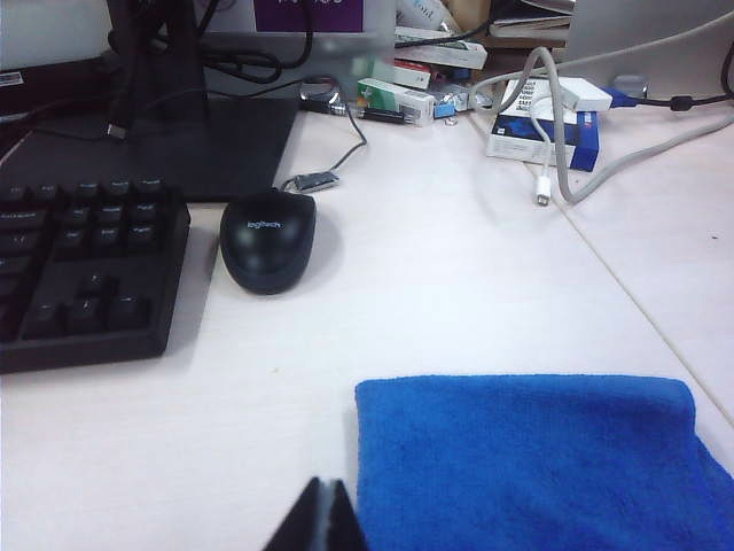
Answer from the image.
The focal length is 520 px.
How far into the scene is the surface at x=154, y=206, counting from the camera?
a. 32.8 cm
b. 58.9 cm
a
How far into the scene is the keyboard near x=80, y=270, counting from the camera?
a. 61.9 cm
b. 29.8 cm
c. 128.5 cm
b
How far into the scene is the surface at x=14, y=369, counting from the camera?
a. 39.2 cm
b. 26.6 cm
b
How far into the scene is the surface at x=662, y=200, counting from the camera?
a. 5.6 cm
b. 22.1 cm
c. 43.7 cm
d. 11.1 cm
c
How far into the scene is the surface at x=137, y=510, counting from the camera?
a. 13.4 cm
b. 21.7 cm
b
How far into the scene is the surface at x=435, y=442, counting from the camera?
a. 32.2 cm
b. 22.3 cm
b
